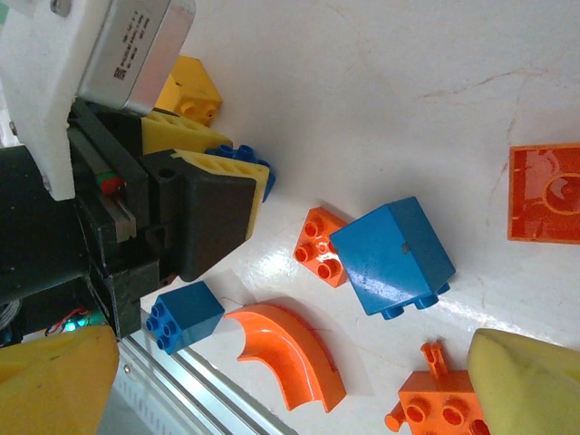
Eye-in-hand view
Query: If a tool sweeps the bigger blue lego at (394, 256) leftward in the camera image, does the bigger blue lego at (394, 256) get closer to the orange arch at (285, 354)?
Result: Yes
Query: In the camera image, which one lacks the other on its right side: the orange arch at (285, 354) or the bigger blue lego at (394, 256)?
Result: The bigger blue lego
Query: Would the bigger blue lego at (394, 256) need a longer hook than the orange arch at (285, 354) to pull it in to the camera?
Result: No
